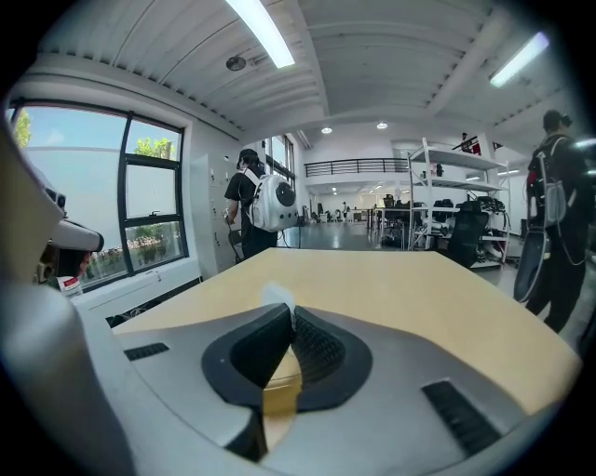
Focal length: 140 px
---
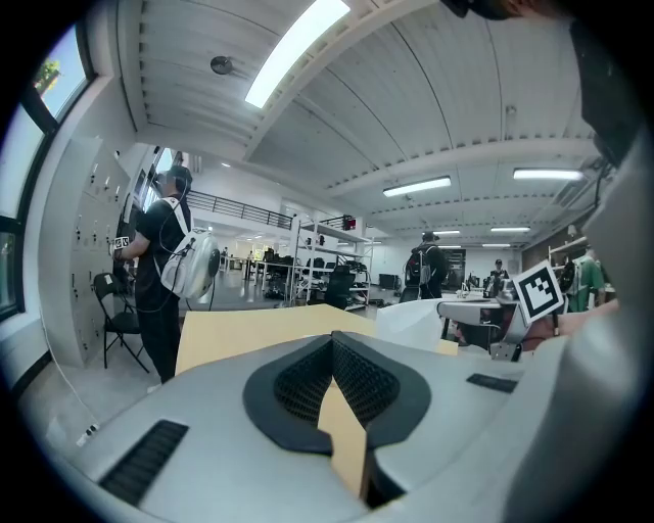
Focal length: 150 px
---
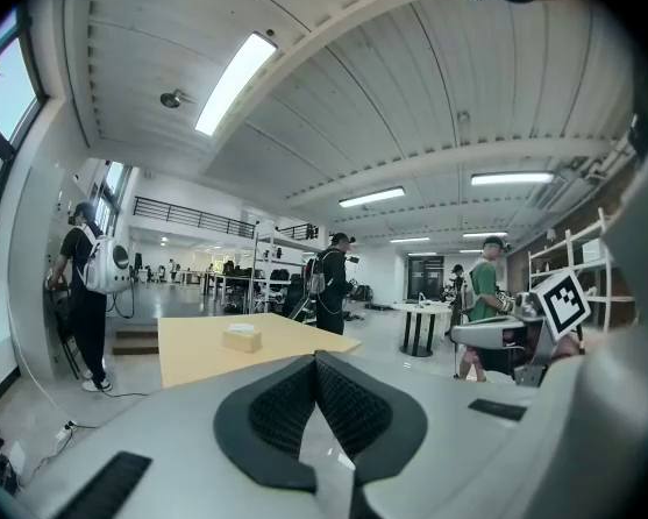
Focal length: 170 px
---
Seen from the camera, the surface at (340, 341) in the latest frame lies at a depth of 0.99m.
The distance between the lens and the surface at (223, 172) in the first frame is 1.75m.
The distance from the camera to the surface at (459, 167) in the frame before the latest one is 1.67m.
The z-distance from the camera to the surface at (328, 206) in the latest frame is 3.98m.
